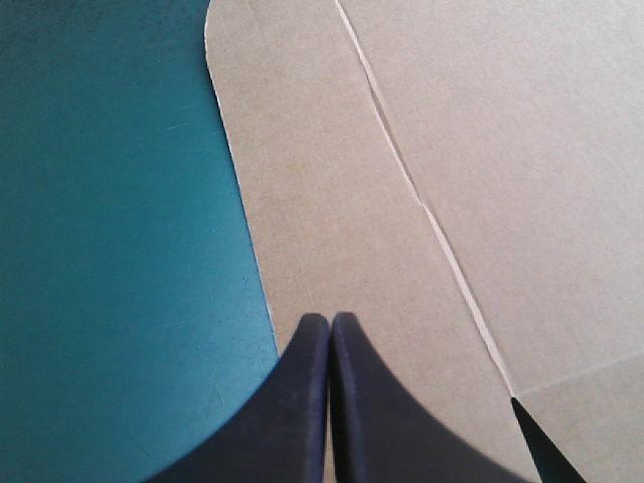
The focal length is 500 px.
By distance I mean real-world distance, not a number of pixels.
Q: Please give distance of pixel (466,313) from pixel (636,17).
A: 9.1 in
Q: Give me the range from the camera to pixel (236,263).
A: 10.8 in
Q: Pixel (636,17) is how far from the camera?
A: 12.9 in
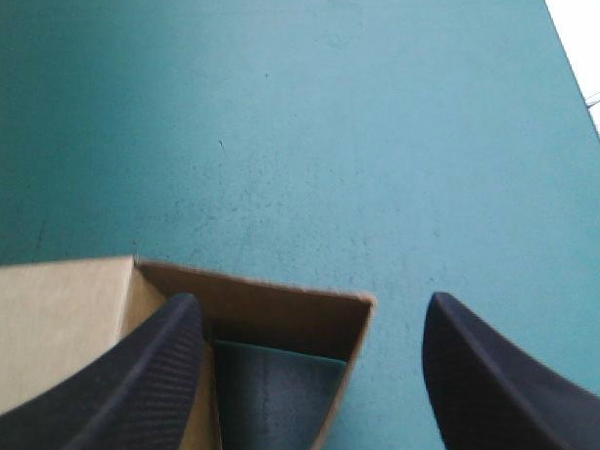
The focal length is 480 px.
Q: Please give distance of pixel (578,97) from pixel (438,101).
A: 5.4 in
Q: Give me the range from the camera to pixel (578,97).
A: 18.4 in
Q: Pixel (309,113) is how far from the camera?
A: 18.2 in
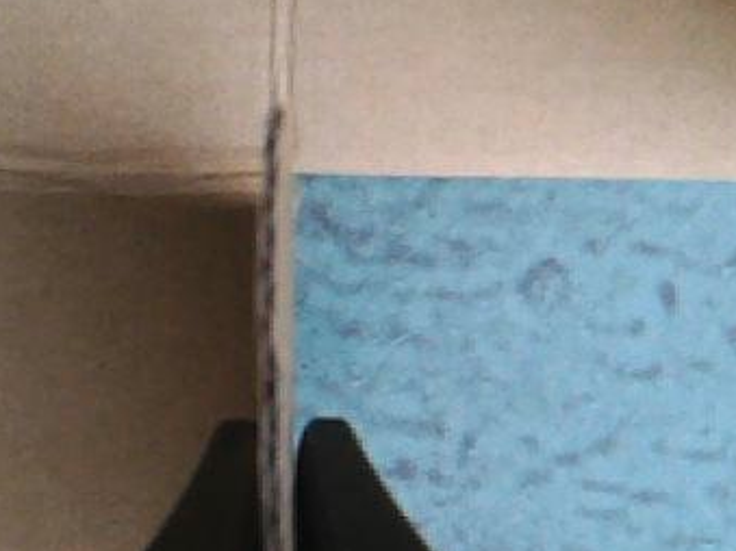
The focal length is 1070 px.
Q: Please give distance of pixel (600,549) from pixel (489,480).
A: 1.0 in
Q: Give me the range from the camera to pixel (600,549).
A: 8.1 in
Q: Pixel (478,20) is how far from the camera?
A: 6.6 in
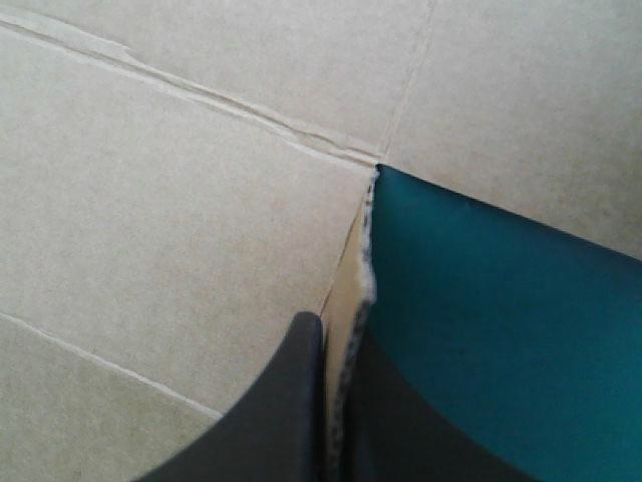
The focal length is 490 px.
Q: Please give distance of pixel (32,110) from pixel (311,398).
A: 5.8 in
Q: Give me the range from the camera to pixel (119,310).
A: 6.8 in
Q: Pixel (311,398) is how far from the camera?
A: 3.2 in
